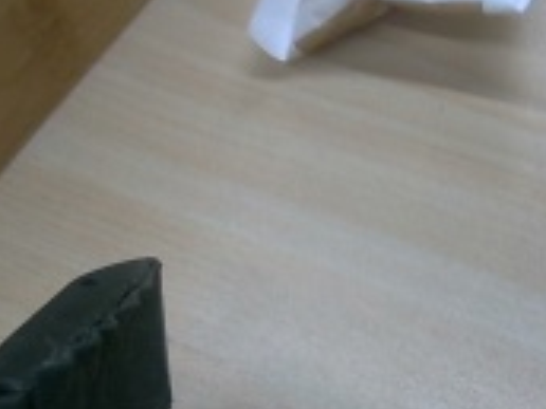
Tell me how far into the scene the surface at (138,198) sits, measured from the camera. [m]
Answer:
0.140 meters
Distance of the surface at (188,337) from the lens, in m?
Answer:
0.121 meters
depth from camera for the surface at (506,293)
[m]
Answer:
0.112 meters
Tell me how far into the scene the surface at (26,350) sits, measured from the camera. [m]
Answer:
0.070 meters
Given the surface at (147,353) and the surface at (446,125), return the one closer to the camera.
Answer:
the surface at (147,353)
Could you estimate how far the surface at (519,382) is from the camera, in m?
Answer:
0.104 meters
